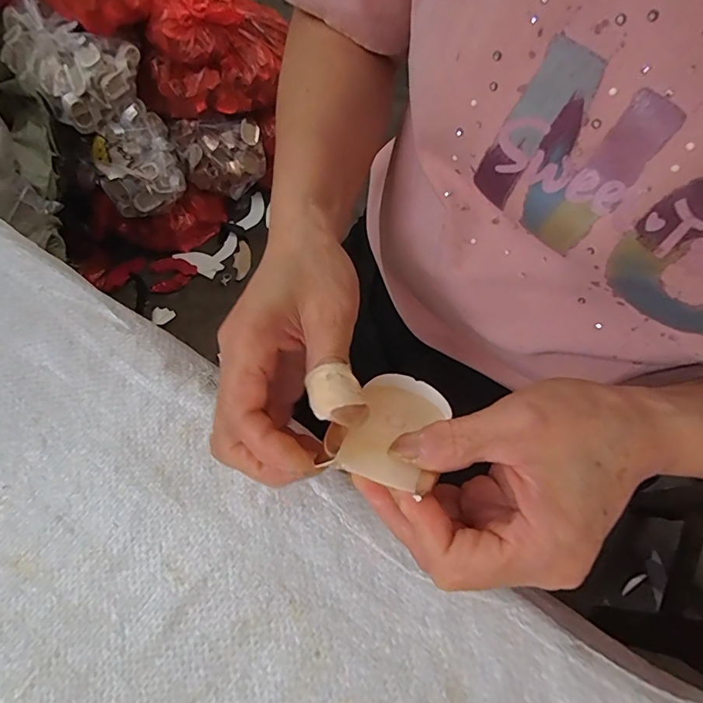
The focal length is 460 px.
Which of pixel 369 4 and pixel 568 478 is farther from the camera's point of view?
pixel 369 4

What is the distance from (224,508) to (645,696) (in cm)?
21.5

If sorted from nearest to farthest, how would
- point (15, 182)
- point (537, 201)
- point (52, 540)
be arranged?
point (537, 201) → point (52, 540) → point (15, 182)

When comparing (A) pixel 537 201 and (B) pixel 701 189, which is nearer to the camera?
(B) pixel 701 189

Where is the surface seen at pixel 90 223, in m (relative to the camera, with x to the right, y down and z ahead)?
(-0.612, -0.298, 1.035)

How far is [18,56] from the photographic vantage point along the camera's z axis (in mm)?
830

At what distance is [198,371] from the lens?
0.923 ft

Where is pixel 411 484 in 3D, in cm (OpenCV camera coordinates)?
(2.3, 5.1, 18.2)

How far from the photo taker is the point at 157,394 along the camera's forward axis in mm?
262

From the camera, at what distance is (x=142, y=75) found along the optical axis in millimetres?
903

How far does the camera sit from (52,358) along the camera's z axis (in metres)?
0.268

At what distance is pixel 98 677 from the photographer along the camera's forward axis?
22.0 cm

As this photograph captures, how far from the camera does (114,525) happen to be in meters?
0.241

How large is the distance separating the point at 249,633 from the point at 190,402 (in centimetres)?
12.0

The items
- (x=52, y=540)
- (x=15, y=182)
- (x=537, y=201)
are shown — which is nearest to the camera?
(x=537, y=201)

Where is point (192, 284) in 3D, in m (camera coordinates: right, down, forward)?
(-0.379, -0.159, 1.073)

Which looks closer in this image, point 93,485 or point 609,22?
point 609,22

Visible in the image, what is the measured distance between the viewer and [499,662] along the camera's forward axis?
0.742 ft

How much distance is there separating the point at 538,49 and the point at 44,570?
0.331m

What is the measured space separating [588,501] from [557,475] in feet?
0.040

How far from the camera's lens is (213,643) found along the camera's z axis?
8.92 inches

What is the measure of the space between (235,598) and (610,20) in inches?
11.58

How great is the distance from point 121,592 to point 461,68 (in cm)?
29.7
